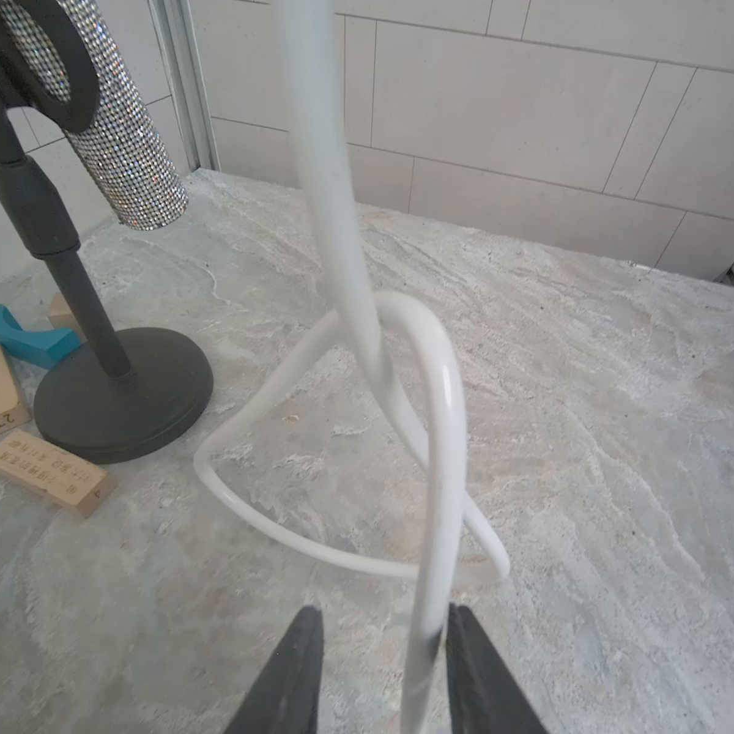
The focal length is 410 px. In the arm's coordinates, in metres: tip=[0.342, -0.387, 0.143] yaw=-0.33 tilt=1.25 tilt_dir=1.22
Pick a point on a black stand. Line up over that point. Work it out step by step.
Black stand: at (120, 395)
Going straight down, the gripper lands at: (375, 718)
Offset right in the picture ≈ -0.177 m
Offset up in the picture ≈ 0.164 m
Picture right, in the arm's axes = (cos(yaw), sin(yaw)) = (cos(-0.33), sin(-0.33)) = (0.946, -0.324)
Picture up, in the arm's axes = (-sin(yaw), cos(yaw)) = (0.324, 0.946)
Move = offset right * picture right + offset up * picture up = -0.177 * (0.946, -0.324) + 0.164 * (0.324, 0.946) = (-0.114, 0.212) m
Goal = tip + move = (0.342, -0.387) + (-0.114, 0.212) = (0.228, -0.175) m
Length of the move = sqrt((-0.114)^2 + 0.212^2) = 0.241 m
Lined up before the move (within 0.02 m)? 0.241 >= 0.02, so no
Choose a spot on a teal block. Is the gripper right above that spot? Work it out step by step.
Teal block: at (22, 341)
Going straight down, the gripper lands at: (375, 718)
Offset right in the picture ≈ -0.259 m
Offset up in the picture ≈ 0.202 m
Picture right, in the arm's axes = (cos(yaw), sin(yaw)) = (cos(-0.33), sin(-0.33)) = (0.946, -0.324)
Picture up, in the arm's axes = (-sin(yaw), cos(yaw)) = (0.324, 0.946)
Move = offset right * picture right + offset up * picture up = -0.259 * (0.946, -0.324) + 0.202 * (0.324, 0.946) = (-0.180, 0.275) m
Goal = tip + move = (0.342, -0.387) + (-0.180, 0.275) = (0.162, -0.112) m
Length of the move = sqrt((-0.180)^2 + 0.275^2) = 0.329 m
Lined up (within 0.02 m)? 0.329 >= 0.02, so no
